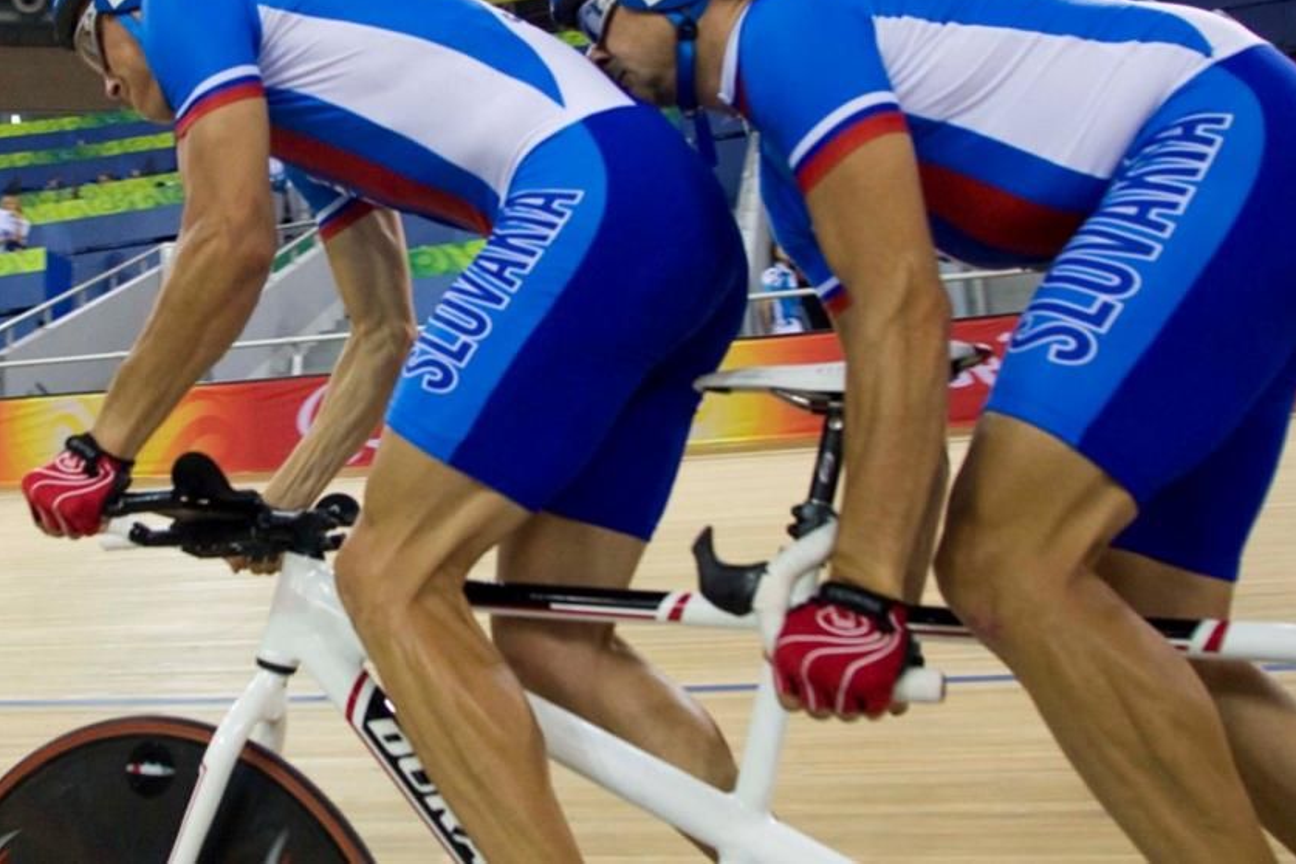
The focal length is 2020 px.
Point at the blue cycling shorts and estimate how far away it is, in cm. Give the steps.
Position in the image: (1203, 304)
Opposite edges: (1117, 545), (1293, 65)
Apparent size = √((1293 − 1117)² + (545 − 65)²) = 511 px
Actual size ≈ 43.7 cm
Distance = focal length × actual size / apparent size = 2020 × 43.7 / 511 = 172.7 cm
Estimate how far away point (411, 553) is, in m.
1.841
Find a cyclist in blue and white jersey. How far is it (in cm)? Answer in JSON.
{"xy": [493, 353], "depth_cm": 184.0}
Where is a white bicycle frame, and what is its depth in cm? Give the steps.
Position in the image: (567, 736)
Opposite edges: (237, 705), (942, 697)
Apparent size = √((942 − 237)² + (705 − 697)²) = 705 px
Actual size ≈ 65.2 cm
Distance = focal length × actual size / apparent size = 2020 × 65.2 / 705 = 186.8 cm
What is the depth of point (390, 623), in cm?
183.4
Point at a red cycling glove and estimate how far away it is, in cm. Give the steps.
Position in the image: (843, 652)
Opposite edges: (779, 692), (905, 609)
Apparent size = √((905 − 779)² + (692 − 609)²) = 151 px
Actual size ≈ 12.5 cm
Distance = focal length × actual size / apparent size = 2020 × 12.5 / 151 = 167.2 cm
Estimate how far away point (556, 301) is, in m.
1.850
